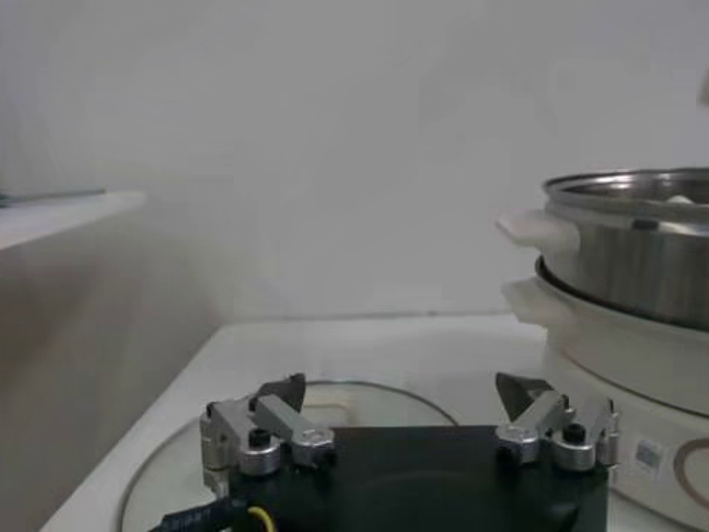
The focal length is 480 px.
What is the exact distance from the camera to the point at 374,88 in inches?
25.15

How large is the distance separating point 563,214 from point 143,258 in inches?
23.93

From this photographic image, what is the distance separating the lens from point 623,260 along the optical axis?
292 mm

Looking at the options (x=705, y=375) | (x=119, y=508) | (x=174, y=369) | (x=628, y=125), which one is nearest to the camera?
(x=705, y=375)

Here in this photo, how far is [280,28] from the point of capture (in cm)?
62.7

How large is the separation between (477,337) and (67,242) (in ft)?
2.017

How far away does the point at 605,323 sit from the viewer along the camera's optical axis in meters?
0.311

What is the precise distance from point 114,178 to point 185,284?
180 millimetres

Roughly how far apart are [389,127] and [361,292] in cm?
24.2

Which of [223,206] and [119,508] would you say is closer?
[119,508]

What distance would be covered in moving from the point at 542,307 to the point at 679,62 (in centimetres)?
48.3

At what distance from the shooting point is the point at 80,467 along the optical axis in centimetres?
83.2

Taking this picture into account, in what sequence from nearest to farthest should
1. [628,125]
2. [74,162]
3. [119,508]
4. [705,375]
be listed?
[705,375] → [119,508] → [628,125] → [74,162]

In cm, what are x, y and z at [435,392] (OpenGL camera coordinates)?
(8.7, -13.4, -50.1)

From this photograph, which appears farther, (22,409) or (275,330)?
(22,409)

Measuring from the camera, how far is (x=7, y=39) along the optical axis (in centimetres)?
65.0

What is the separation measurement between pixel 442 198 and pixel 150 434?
1.518 feet

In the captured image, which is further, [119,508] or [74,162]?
[74,162]

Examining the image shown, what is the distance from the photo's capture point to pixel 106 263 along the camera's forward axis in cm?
73.1

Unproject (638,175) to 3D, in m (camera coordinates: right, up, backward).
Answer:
(0.283, 0.090, -0.456)

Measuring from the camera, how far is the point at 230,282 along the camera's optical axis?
0.728 meters

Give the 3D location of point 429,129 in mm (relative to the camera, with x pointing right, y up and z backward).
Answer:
(104, 187, -649)

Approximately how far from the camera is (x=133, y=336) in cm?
76.1
